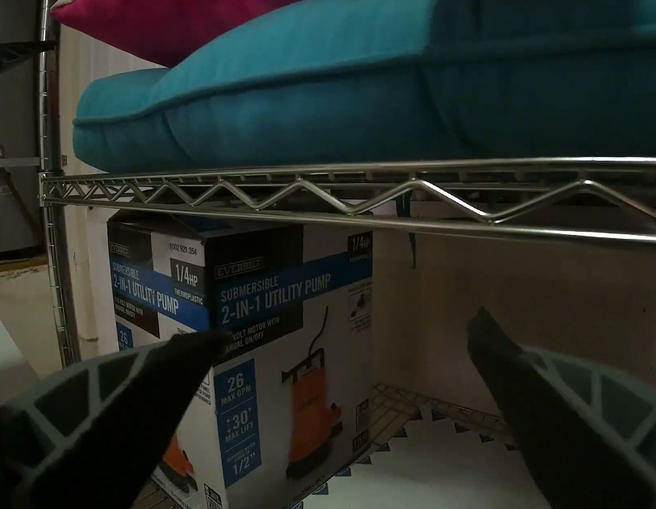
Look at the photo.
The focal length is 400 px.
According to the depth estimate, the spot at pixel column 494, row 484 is 15.8 inches from the camera.
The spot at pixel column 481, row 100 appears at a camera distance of 5.0 inches.
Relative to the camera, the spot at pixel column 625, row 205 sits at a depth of 4.4 inches.
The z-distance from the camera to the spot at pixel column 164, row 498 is 18.8 inches.
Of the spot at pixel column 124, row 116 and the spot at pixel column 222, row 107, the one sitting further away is the spot at pixel column 124, row 116.
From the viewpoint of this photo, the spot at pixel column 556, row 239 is 4.9 inches away.
